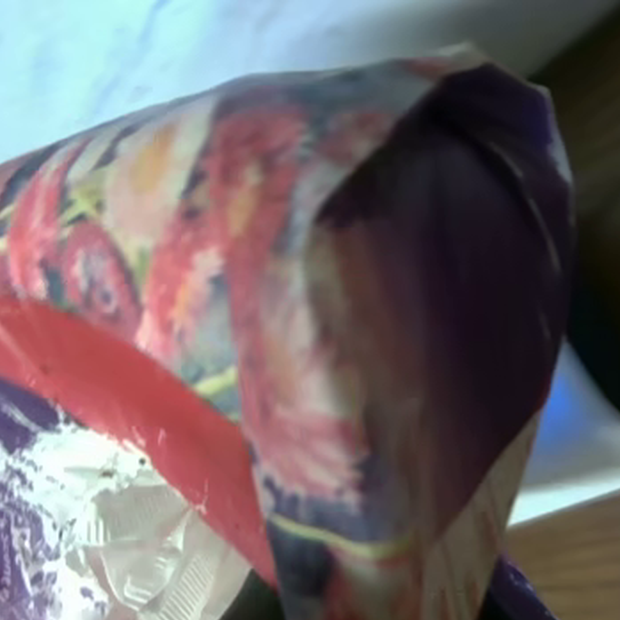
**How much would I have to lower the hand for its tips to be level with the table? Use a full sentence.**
The tool tip's height over the table is 12.6 centimeters.

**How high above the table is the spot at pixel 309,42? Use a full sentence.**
Relative to the table, the height of the spot at pixel 309,42 is 8.7 centimeters.

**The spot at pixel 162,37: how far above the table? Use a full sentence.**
The spot at pixel 162,37 is 13.2 centimeters above the table.

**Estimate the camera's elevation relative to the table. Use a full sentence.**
The lens's height over the table is 19.0 centimeters.

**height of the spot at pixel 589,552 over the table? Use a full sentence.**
The spot at pixel 589,552 is 0.0 centimeters above the table.

